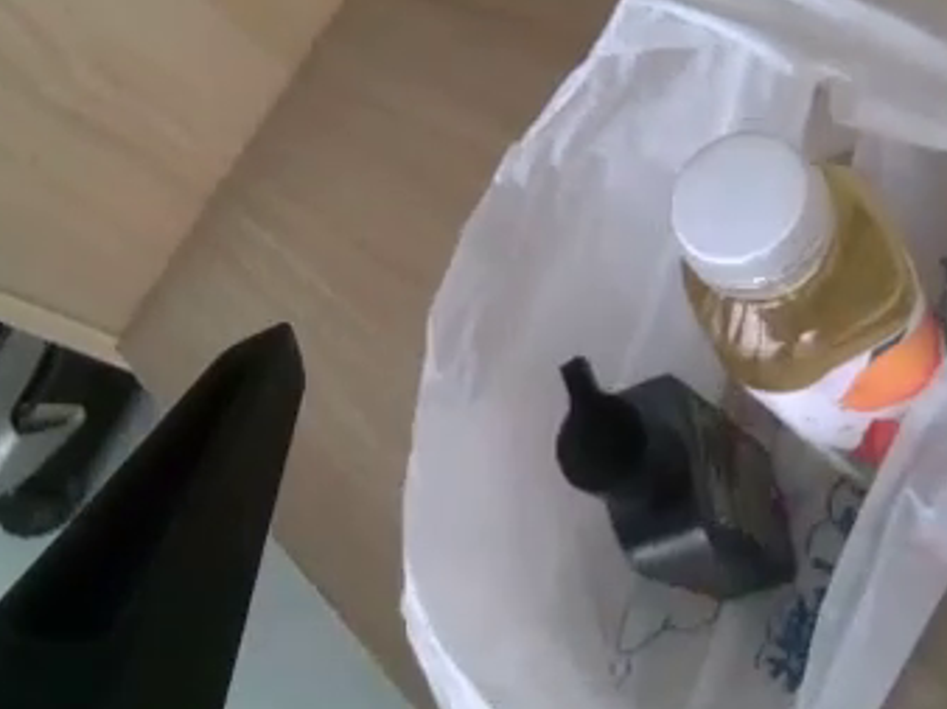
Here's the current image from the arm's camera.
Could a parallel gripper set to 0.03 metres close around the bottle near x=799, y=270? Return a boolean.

False

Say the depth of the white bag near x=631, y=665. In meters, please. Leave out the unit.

0.388

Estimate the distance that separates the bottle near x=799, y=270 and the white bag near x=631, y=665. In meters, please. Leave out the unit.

0.211

